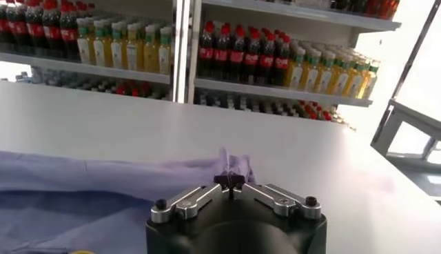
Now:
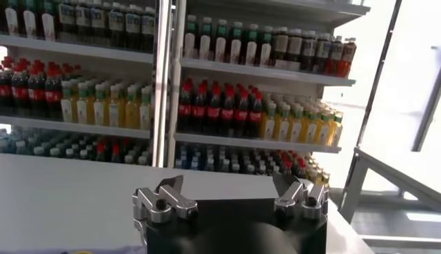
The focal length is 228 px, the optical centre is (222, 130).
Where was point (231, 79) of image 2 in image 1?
[255, 21]
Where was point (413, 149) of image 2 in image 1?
out of view
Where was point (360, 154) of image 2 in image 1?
[395, 106]
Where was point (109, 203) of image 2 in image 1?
[135, 130]
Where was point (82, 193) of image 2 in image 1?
[106, 120]
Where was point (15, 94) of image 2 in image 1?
[31, 32]
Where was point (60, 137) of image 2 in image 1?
[80, 80]
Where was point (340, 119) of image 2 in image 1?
[375, 68]
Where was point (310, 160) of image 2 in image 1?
[335, 115]
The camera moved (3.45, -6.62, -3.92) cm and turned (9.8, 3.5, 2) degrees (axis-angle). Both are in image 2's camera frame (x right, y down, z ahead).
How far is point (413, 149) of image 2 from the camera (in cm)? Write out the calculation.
In image 1: out of view, so can't triangulate
Depth by eye ≈ 196.5 cm
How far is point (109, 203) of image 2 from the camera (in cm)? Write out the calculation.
In image 1: (135, 130)
Lens distortion: small
With the camera's turn undone = (135, 130) rotated by (-9.8, -3.5, -2) degrees = (118, 173)
Parallax in y = 173 - 203 = -30 px
Pixels from centre = 173 - 130 = 43 px
Depth = (focal length × move down - pixels from centre × move ahead) / parallax = (228 × (-6.62) - 43 × (-3.92)) / (-30) = (-1509.36 - (-168.56)) / (-30) = -1340.8 / (-30) = 44.7 cm
